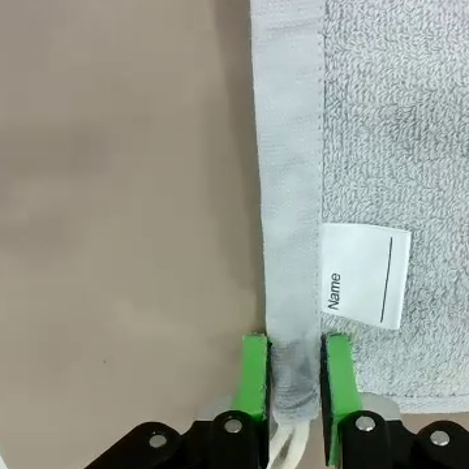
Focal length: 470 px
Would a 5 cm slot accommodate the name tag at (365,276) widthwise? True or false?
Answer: True.
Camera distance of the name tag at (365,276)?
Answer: 14.0 cm.
